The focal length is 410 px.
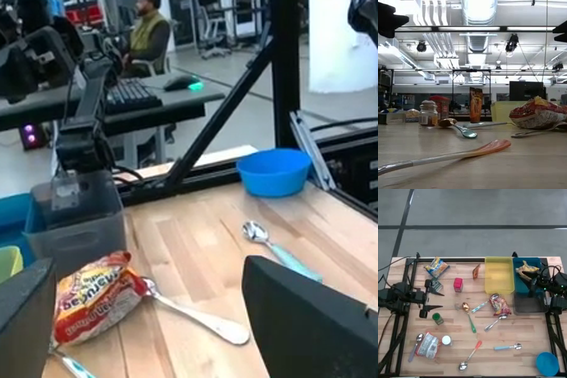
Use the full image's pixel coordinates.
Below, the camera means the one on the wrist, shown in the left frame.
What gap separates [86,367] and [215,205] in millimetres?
366

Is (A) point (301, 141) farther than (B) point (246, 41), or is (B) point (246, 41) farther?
(B) point (246, 41)

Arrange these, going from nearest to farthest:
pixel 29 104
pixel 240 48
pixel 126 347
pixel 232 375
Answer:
pixel 232 375 < pixel 126 347 < pixel 29 104 < pixel 240 48

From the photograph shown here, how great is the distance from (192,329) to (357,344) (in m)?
0.386

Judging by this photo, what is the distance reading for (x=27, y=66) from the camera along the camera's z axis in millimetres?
452

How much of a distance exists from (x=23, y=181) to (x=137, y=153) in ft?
5.885

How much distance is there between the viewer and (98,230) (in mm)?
521

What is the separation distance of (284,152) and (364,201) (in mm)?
212

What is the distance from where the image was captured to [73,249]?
0.521 m

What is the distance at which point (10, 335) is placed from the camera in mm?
67

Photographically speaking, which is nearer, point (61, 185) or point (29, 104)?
point (61, 185)

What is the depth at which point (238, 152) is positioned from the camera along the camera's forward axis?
0.925 metres

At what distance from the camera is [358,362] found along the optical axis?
0.069 metres

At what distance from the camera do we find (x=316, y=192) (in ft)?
2.283

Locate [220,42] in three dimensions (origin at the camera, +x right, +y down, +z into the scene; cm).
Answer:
(32.4, -163.3, 474.9)

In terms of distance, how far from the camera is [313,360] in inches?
3.15

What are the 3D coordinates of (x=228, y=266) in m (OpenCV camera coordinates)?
(0.047, 0.098, 0.534)
